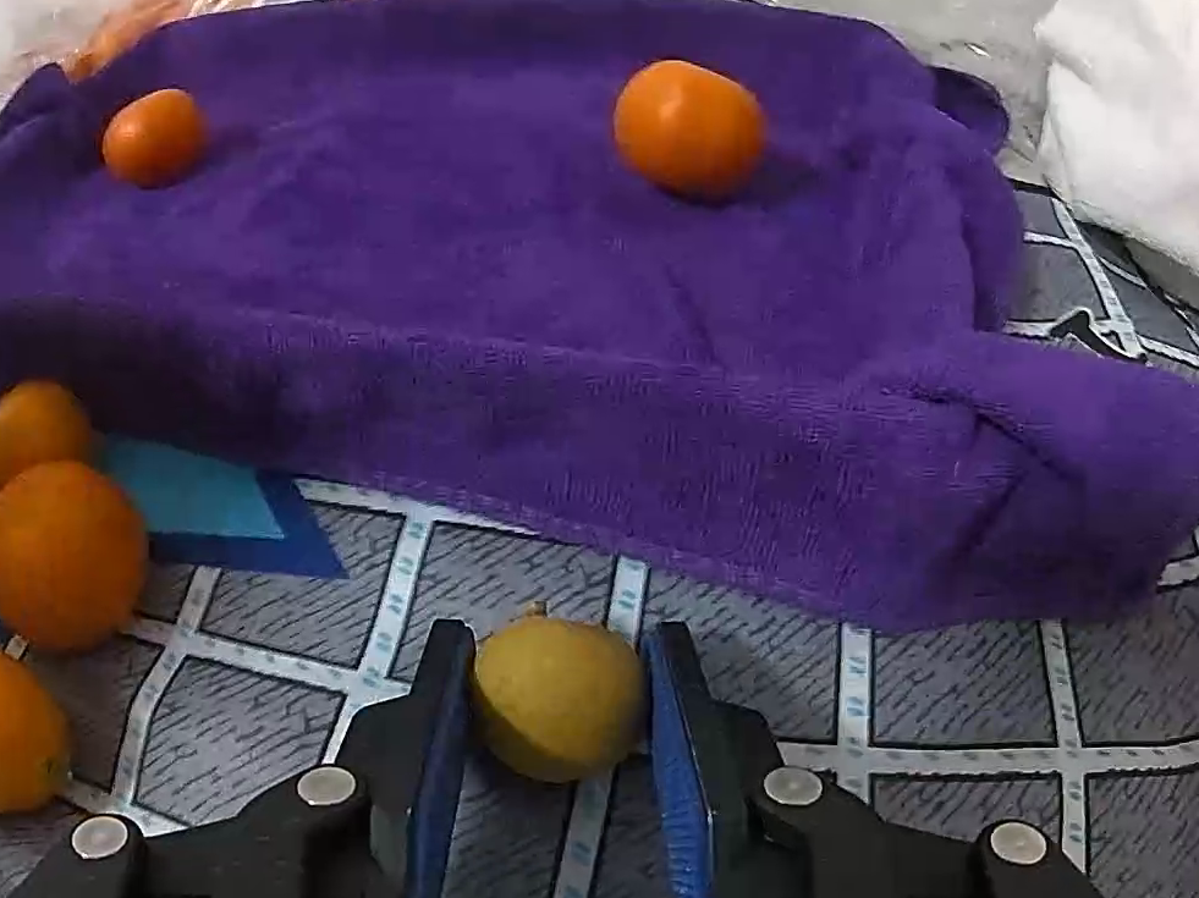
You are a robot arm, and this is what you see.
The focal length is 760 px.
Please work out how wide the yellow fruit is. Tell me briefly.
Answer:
About 1.0 inches, judging by the image.
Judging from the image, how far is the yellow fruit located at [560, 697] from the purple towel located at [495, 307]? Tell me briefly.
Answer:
Roughly 4.2 inches in a straight line.
